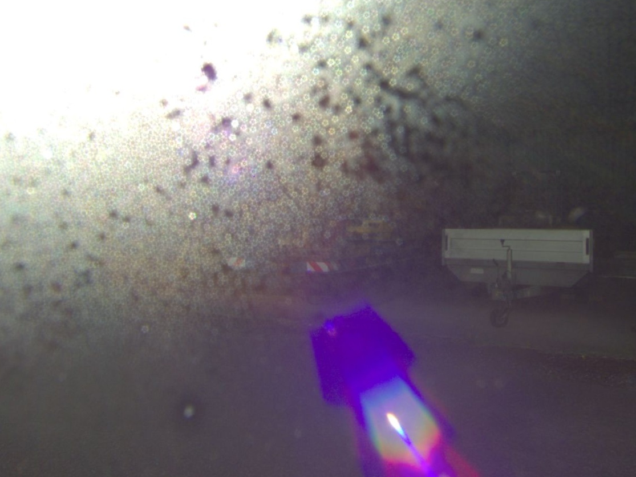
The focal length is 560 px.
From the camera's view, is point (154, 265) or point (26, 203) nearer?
point (154, 265)

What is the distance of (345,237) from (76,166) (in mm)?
25463

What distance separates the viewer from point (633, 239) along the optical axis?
16.4 metres

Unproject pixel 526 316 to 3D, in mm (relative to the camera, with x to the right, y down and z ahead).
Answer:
(2845, 1026, 8029)

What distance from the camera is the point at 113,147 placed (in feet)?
81.2

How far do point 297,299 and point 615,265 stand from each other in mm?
6851

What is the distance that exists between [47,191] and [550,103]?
706 inches

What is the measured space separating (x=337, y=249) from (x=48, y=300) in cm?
476

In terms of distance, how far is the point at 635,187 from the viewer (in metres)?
18.3

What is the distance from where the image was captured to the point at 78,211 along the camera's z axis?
22372mm

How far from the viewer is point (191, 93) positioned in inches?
628

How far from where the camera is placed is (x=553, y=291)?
8018 millimetres

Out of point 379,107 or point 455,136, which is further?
point 455,136

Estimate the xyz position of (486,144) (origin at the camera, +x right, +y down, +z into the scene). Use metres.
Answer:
(5.96, -3.25, 20.37)

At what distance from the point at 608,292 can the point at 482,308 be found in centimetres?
336

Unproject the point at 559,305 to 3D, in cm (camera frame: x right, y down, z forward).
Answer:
(368, 98, 899)

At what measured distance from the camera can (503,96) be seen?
16111 mm

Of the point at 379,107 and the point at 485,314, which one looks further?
the point at 379,107

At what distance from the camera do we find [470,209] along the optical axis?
67.8ft

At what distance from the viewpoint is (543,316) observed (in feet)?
26.5

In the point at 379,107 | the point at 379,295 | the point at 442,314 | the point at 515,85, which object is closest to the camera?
the point at 442,314

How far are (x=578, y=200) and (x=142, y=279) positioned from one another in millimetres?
15051

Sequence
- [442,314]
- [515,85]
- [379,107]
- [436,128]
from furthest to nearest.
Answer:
[436,128], [379,107], [515,85], [442,314]
